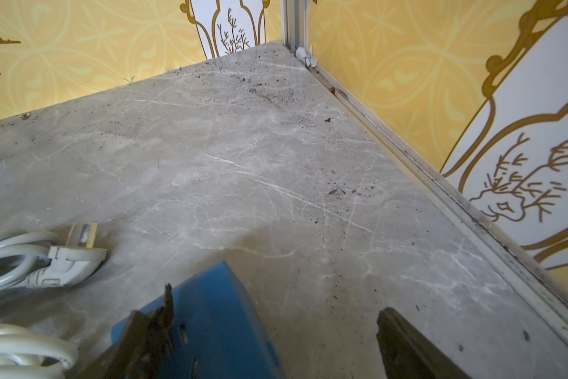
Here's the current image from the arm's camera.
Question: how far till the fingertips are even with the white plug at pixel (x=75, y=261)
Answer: 6.4 cm

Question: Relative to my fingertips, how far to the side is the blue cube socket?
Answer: left by 1.9 cm

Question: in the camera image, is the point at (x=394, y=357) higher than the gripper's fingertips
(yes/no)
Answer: no

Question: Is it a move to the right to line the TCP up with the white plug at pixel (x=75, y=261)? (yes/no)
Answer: no

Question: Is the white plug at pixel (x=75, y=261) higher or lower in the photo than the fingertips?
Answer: higher

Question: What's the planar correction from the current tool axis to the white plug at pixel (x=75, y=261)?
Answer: left by 14.9 cm / down by 2.9 cm

